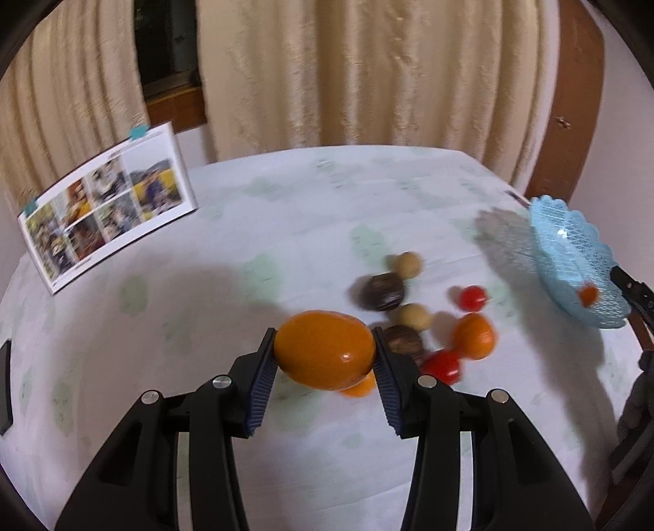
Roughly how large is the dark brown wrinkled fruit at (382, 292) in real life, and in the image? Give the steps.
Physical size ≈ 3.7 cm
Edge pixels: (361, 296), (404, 289)
Apparent size = √((404 - 361)² + (296 - 289)²) = 44 px
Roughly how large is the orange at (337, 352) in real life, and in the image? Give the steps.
Physical size ≈ 4.2 cm
Edge pixels: (274, 342), (373, 358)
Apparent size = √((373 - 274)² + (358 - 342)²) = 100 px
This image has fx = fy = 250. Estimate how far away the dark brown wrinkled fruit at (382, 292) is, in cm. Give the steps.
Distance = focal length × physical size / apparent size = 250 × 3.7 / 44 = 21.0 cm
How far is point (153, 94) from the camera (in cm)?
47.4
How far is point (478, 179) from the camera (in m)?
0.410
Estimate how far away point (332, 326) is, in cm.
9.9
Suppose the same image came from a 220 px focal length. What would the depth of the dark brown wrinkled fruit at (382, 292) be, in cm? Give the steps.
Distance = focal length × physical size / apparent size = 220 × 3.7 / 44 = 18.5 cm
